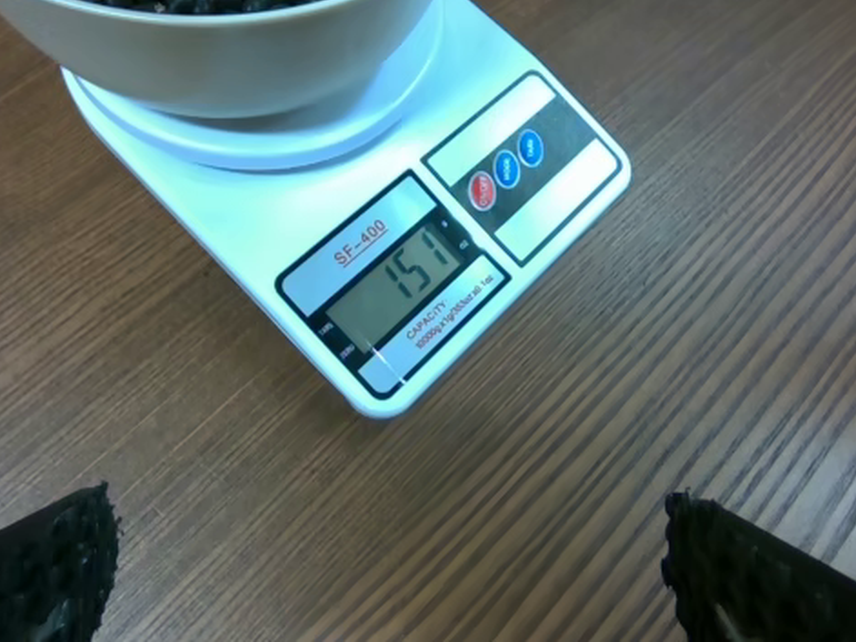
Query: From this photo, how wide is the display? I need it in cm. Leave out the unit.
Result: 2.0
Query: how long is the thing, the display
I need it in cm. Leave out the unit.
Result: 4.9
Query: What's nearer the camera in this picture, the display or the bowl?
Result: bowl
